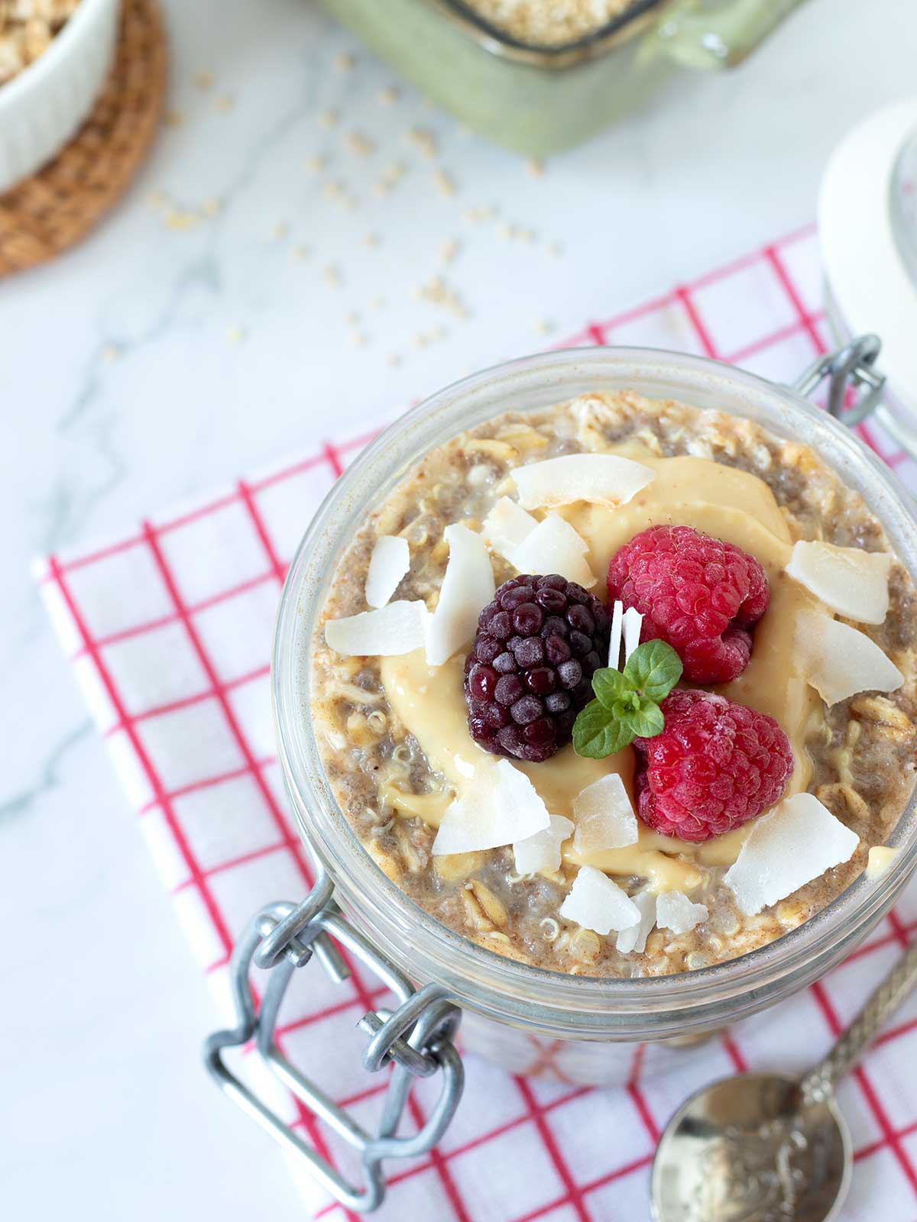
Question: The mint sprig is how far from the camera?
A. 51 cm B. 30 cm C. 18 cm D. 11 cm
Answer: B

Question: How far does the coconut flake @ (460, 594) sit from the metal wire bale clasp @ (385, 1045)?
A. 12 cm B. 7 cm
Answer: B

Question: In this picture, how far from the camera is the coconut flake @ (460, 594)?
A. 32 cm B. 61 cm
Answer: A

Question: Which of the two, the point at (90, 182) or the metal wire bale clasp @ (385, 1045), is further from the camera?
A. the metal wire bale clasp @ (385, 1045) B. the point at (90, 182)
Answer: B

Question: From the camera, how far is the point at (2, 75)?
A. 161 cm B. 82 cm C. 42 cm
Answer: C

